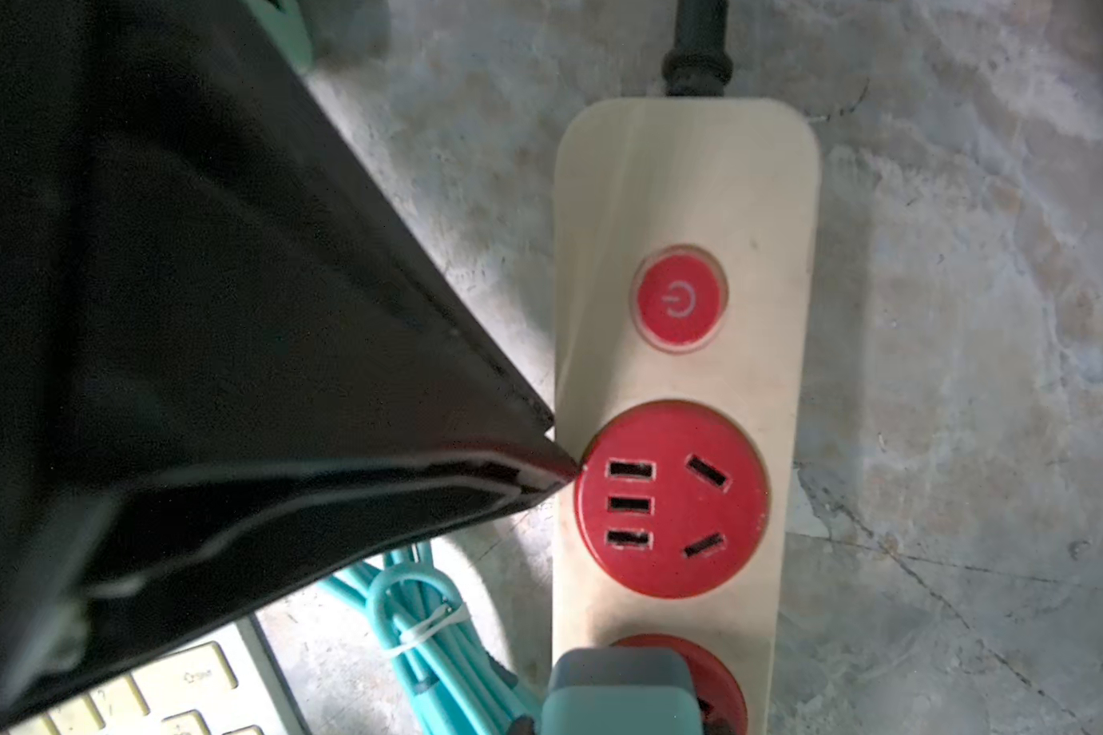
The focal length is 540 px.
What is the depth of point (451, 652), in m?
0.12
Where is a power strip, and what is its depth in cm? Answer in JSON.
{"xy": [688, 179], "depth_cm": 9.4}
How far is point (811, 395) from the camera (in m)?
0.13
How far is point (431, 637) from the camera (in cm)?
12.1
